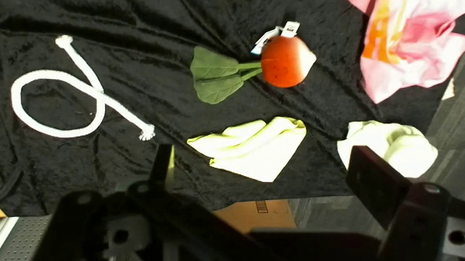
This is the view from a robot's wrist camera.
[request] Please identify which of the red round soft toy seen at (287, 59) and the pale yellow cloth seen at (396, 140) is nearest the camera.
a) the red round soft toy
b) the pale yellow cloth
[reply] a)
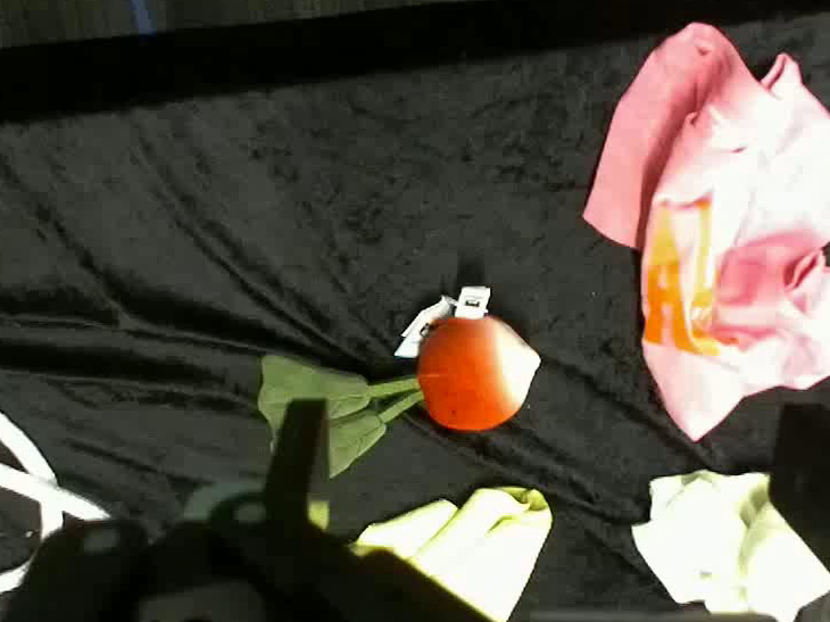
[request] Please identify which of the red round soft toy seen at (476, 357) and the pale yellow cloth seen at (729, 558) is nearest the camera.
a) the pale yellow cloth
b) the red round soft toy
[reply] b)
